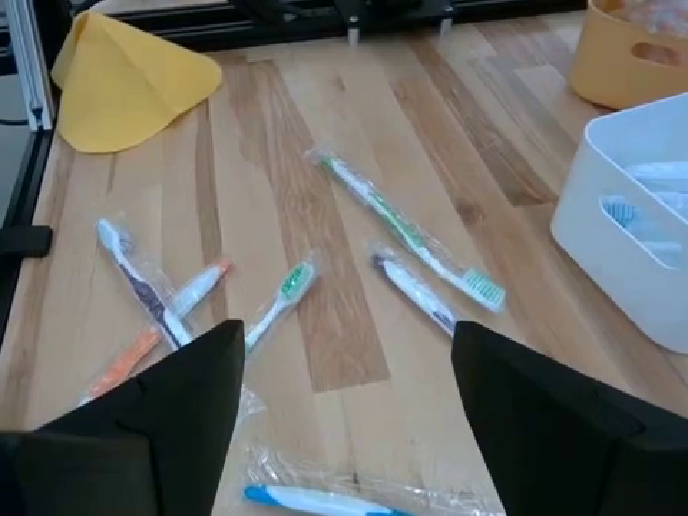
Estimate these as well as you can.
Is it false that the white tray at <687, 230> sits right of the photo's centre? no
Gust hitting the white tray at <687, 230> on its outward-facing side: would it move left or right in the photo? left
If the gripper must move toward the yellow cloth-like cone at <126, 65>, should it shift right or left in this view? left
In a selfie-style mirrored version of this photo, is the yellow cloth-like cone at <126, 65> on the left side? no
